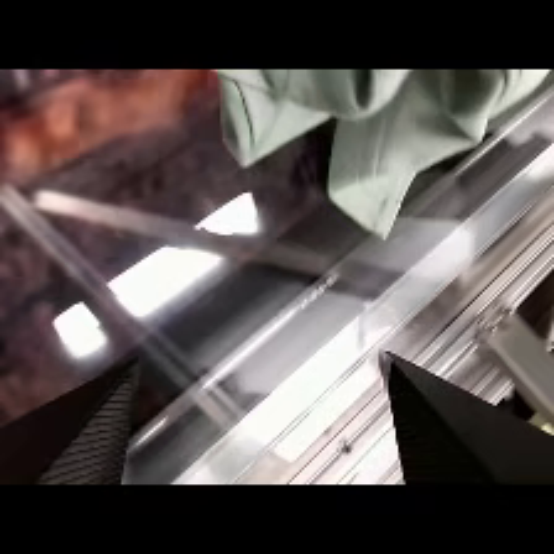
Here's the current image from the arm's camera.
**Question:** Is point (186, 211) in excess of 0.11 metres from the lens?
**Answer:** yes

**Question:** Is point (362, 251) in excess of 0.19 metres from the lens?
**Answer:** yes

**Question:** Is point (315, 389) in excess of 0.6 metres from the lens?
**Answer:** no

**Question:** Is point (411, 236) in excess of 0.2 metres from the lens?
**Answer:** yes

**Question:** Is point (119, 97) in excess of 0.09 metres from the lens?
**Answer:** yes

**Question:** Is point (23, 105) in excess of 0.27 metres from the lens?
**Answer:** no

